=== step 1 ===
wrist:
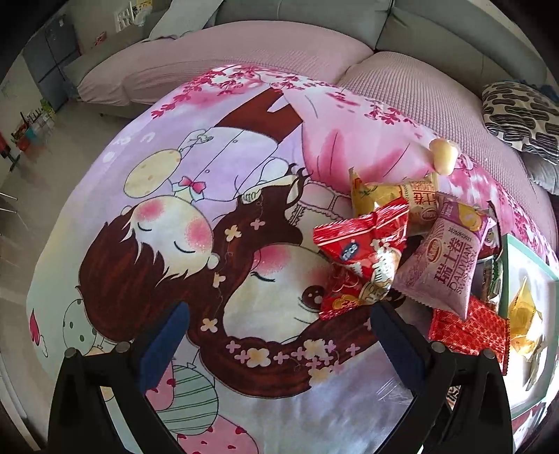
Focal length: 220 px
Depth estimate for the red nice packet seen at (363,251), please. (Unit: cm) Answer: Around 11.5 cm.
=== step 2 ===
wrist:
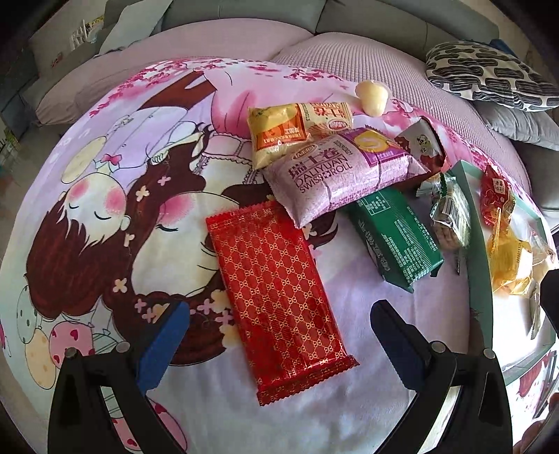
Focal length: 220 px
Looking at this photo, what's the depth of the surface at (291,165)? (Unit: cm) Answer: Around 13.2 cm.
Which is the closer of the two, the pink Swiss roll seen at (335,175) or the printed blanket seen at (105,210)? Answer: The pink Swiss roll.
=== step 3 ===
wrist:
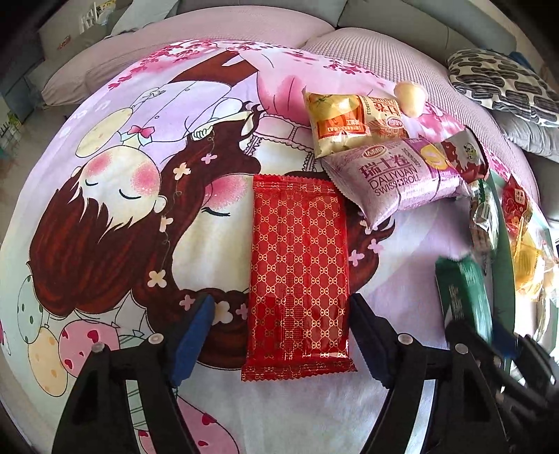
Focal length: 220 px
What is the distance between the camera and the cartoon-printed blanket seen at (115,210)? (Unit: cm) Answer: Around 12.0 cm.
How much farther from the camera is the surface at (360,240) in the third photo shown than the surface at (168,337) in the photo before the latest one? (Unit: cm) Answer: 5.1 cm.
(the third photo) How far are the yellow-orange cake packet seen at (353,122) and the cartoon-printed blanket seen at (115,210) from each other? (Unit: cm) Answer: Around 18.4 cm.
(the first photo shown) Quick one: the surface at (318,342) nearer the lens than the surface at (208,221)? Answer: Yes.
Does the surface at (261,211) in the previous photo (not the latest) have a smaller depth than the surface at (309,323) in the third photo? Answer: No.
